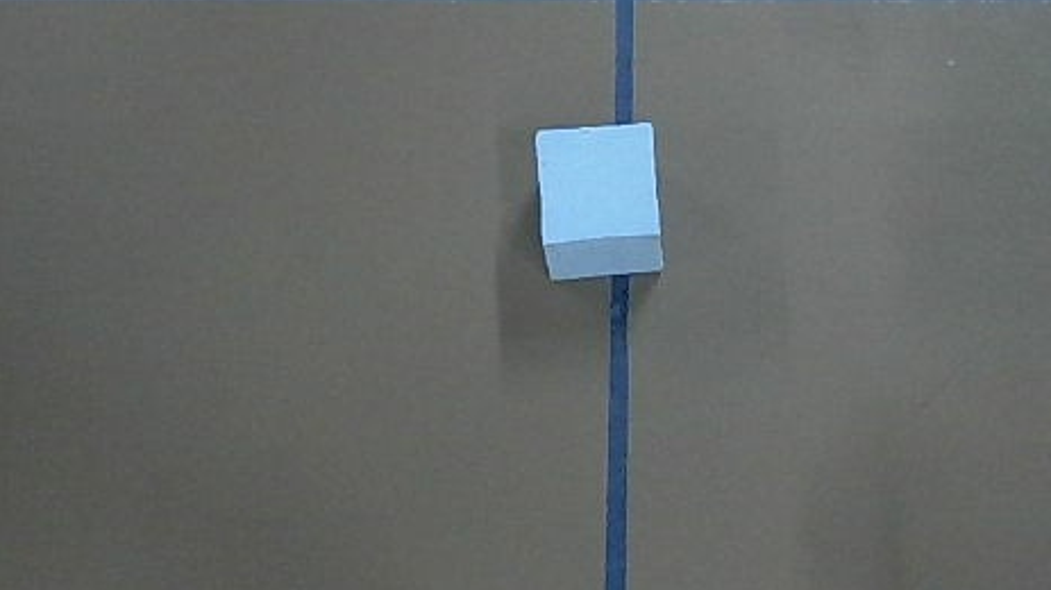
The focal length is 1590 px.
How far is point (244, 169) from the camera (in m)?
0.860
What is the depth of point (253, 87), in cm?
88.0
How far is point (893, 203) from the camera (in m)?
0.857
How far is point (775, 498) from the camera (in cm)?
79.7
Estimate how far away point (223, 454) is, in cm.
80.1
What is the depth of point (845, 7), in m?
0.897
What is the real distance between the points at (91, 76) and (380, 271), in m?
0.202
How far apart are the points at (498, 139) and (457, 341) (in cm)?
11.4
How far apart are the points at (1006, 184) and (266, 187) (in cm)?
40.0
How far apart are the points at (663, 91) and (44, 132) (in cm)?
33.8
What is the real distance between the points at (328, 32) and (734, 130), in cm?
23.5
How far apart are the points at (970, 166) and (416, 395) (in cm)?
32.1
